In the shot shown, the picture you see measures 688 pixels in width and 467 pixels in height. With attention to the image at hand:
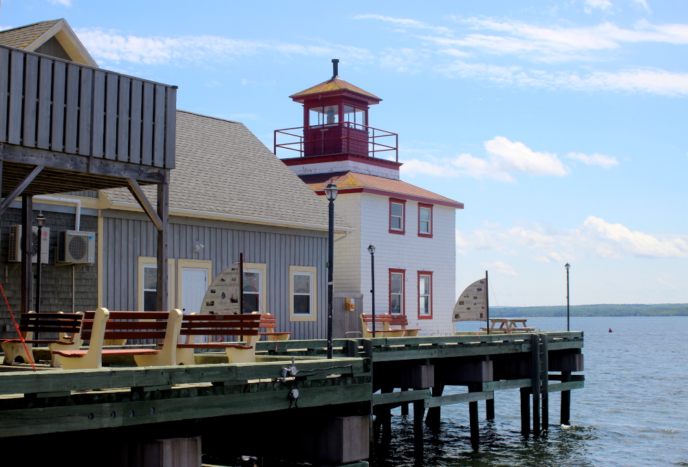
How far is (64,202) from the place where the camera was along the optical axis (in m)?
17.5

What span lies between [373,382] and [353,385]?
8192mm

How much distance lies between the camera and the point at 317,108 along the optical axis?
3419 centimetres

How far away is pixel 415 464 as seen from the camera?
19.0 meters

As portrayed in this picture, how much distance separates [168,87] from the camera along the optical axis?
13.2 metres

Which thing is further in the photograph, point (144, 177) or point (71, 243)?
point (71, 243)

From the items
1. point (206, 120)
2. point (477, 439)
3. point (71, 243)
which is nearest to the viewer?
point (71, 243)

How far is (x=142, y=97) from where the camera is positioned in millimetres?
12750

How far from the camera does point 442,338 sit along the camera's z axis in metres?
18.5

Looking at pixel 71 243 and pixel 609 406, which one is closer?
pixel 71 243

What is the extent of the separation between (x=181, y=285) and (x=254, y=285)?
2.46 m

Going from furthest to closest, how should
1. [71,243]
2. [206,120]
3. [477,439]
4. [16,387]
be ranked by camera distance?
[206,120] > [477,439] > [71,243] > [16,387]

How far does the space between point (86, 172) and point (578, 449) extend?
15.5 m

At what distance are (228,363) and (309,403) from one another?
1.17 metres

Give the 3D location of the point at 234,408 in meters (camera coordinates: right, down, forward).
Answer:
(-1.24, 1.99, 9.54)

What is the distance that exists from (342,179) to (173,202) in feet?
37.5

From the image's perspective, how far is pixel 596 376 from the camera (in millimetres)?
48500

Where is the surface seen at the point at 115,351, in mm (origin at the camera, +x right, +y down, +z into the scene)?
(-2969, 1527, 10891)

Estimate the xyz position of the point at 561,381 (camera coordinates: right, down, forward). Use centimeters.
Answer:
(635, 432, 2453)

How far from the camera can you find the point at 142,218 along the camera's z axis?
19.2 m

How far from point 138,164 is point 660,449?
17.5 meters

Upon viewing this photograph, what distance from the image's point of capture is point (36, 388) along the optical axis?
7.75 meters
